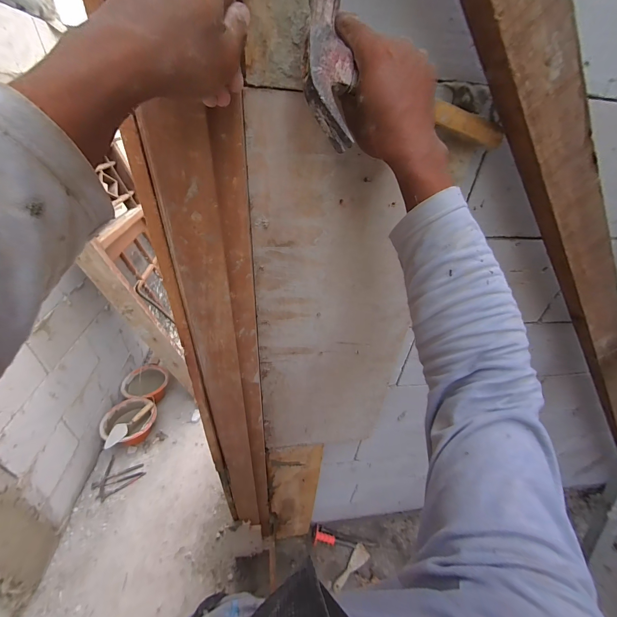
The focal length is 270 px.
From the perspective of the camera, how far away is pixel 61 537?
1.18 metres

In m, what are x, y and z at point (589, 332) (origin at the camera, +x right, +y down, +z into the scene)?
(0.586, 0.050, 0.558)

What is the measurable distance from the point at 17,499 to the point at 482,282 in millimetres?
1583

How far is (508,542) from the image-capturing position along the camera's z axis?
0.606 feet

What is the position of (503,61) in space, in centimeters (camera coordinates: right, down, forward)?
(19.7, -25.0, 27.1)

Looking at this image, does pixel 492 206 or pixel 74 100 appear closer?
pixel 74 100

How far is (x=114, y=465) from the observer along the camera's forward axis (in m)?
1.43

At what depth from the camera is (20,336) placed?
0.571 feet

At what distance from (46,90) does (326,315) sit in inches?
16.88

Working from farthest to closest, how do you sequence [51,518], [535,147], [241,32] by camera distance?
[51,518], [535,147], [241,32]

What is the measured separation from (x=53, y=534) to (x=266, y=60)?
5.965 ft

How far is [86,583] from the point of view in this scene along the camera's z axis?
3.579 feet

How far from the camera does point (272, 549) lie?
3.154 feet

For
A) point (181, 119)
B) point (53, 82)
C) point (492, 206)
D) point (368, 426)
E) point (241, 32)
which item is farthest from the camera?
point (368, 426)

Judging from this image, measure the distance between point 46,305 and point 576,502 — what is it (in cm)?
290.5

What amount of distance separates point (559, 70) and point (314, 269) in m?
0.35

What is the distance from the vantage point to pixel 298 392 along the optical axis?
2.090 ft

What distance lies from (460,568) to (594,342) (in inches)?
25.24

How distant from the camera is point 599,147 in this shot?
407mm

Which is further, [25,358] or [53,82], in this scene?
[25,358]

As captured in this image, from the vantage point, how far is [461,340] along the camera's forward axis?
0.26 metres

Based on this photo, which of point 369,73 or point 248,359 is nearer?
point 369,73

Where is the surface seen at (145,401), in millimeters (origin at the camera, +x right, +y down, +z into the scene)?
(-958, 547, 1579)
